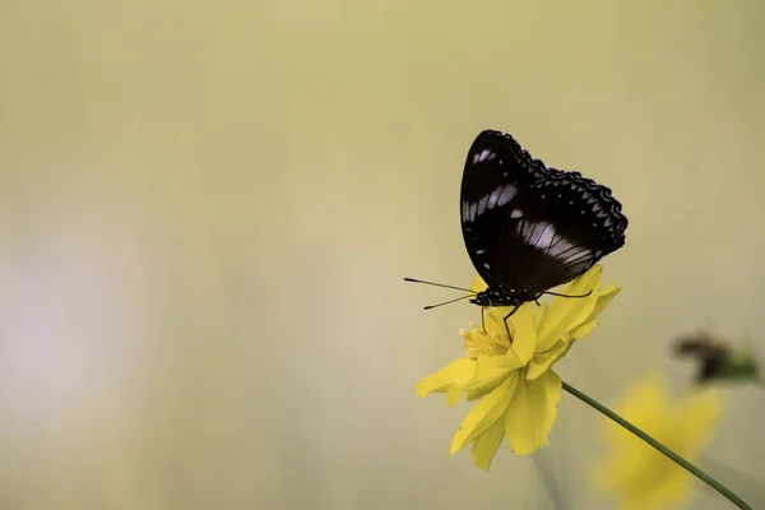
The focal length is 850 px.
Question: What is the longest measurement of the yellow flower seen at <518, 370>?
Answer: 0.056 m

Question: Estimate the camera's range to the yellow flower seen at <518, 370>.
Answer: 0.199 m

Question: Tell me the distance between the yellow flower seen at <518, 370> and the black butterfly seen at <532, 222>.
Answer: 0.039 m

Question: Please report the distance between the lens and the black butterfly seen at <532, 222>.
Answer: 0.215 m

